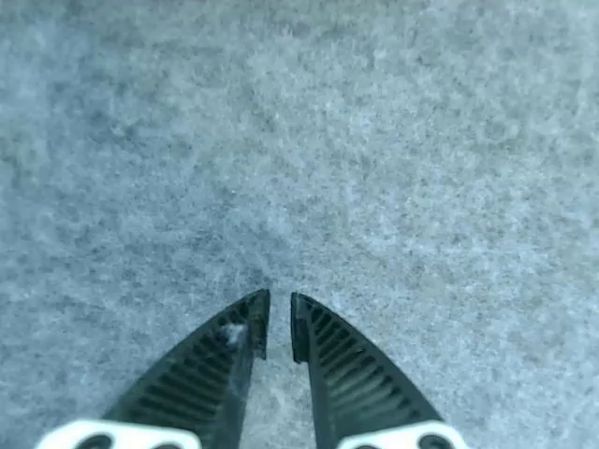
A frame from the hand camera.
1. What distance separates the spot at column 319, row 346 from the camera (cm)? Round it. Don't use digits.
ten centimetres
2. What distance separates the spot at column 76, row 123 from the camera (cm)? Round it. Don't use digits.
thirteen centimetres
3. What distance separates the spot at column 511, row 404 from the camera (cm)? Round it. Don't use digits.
fourteen centimetres
